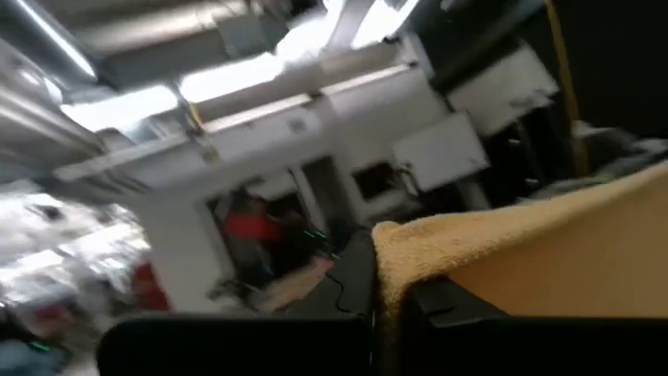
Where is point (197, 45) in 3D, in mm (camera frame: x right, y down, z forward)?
(-1404, -1479, 3385)

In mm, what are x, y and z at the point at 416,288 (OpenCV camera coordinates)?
(16, 19, 68)

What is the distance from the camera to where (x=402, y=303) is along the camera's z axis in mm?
72

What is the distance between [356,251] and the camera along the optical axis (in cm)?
8.8

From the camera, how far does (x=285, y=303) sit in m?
3.004

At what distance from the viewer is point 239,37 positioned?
3.347 m

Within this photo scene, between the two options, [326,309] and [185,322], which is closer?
[185,322]

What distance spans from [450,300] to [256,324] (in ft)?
0.133

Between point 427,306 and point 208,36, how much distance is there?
392.0 cm

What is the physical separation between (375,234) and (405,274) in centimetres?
2.8

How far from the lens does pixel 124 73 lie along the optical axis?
10.814ft

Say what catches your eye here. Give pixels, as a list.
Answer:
- tan towel (543, 251)

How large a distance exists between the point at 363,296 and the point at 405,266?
0.67 inches

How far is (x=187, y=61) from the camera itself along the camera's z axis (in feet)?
11.078

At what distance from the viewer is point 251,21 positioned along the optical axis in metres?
3.331

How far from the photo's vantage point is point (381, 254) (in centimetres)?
8.7
